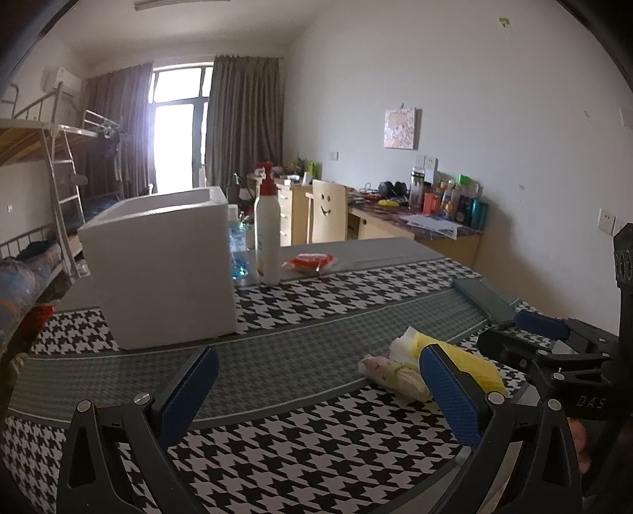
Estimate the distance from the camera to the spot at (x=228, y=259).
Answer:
0.243 meters
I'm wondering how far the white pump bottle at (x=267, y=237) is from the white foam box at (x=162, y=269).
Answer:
0.184 meters
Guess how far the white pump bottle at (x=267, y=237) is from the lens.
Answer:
0.368 meters
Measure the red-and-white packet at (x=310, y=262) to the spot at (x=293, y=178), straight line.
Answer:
1.638 meters
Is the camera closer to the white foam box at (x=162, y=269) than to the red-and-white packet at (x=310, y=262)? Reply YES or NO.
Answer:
YES
